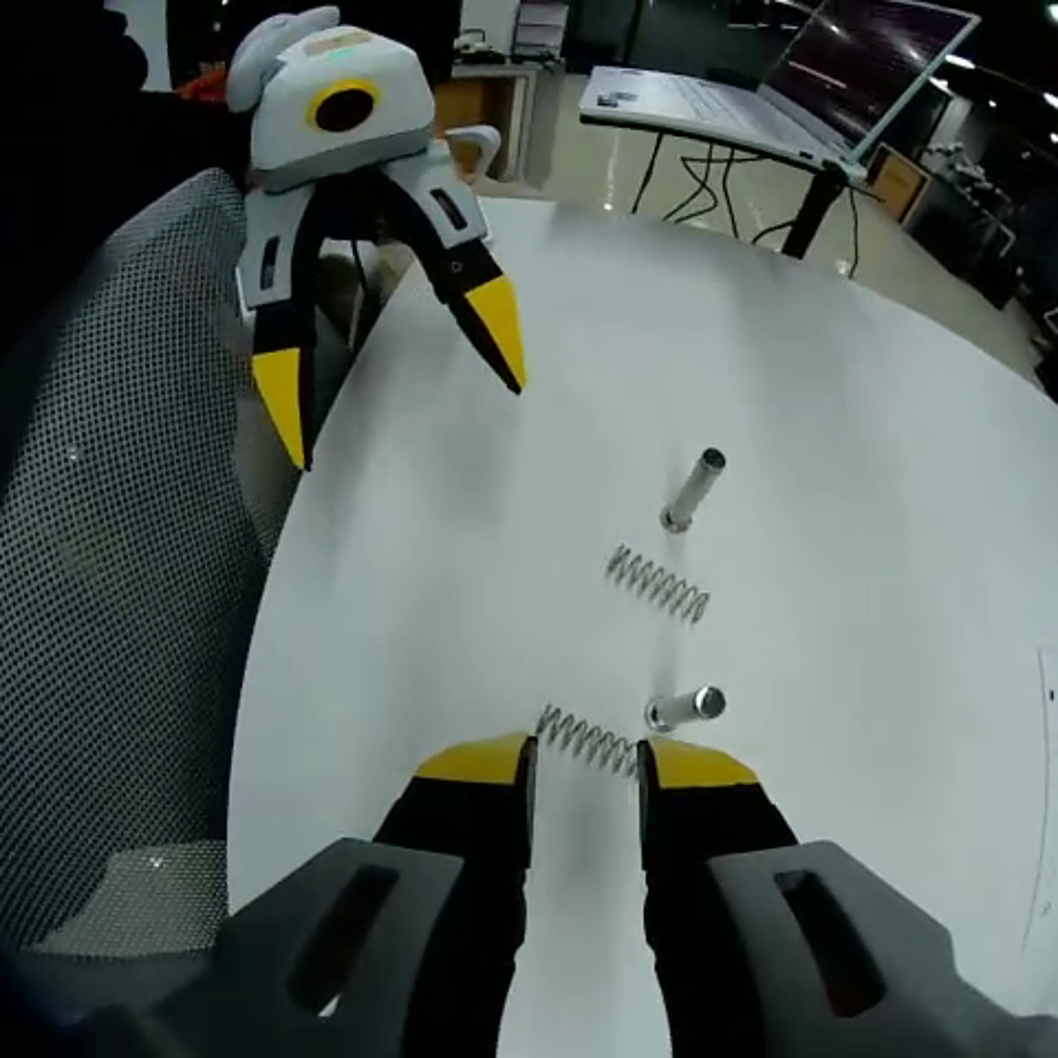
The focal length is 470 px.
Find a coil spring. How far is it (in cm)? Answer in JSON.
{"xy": [684, 600], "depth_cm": 22.7}
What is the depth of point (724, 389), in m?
0.30
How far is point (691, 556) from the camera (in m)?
0.24
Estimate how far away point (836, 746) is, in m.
0.20
